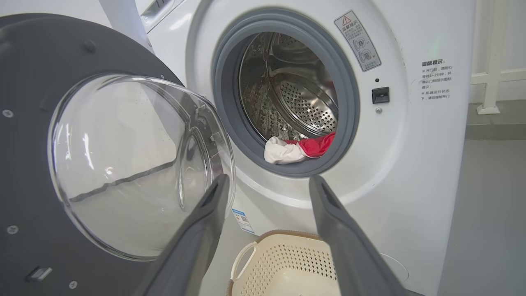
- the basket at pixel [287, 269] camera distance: 0.542 m
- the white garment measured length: 0.094 m
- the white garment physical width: 0.053 m
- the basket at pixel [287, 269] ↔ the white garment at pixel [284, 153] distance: 0.322 m
